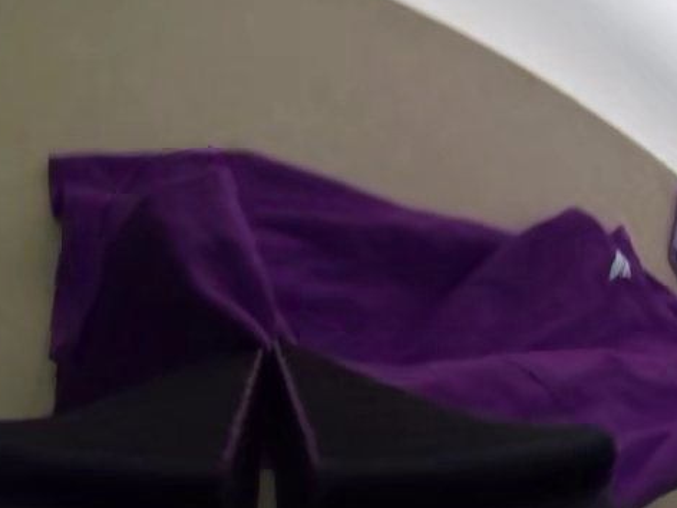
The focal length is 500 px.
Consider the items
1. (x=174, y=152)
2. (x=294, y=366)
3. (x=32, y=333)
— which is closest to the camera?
(x=294, y=366)

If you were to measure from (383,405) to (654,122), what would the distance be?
773mm

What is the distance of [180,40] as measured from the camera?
329 mm

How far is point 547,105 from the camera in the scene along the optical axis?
1.692ft

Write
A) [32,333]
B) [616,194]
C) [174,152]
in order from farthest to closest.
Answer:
[616,194] > [174,152] > [32,333]

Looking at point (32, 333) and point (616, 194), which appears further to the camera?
point (616, 194)

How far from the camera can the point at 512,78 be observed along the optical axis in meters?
0.50

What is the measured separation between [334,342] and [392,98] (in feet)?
0.71

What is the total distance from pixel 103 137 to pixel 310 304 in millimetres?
172

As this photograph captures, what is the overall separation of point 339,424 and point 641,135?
2.633 feet

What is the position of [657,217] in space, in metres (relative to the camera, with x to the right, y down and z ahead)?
(0.447, -0.042, 0.583)

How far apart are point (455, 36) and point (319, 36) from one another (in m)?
0.17

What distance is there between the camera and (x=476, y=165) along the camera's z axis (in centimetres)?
42.9

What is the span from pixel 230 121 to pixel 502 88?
11.99 inches

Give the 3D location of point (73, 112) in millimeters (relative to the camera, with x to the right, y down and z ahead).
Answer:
(-171, -92, 281)

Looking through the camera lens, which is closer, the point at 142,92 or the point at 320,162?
the point at 142,92

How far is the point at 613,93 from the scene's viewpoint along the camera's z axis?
23.08 inches

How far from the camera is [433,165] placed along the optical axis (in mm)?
404

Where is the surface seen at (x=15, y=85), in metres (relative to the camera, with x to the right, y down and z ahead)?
(-0.214, -0.112, 0.265)

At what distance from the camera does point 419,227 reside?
1.130 feet

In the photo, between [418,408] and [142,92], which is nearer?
[418,408]

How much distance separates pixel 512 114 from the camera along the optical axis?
1.566 feet

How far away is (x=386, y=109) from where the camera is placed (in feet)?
1.31
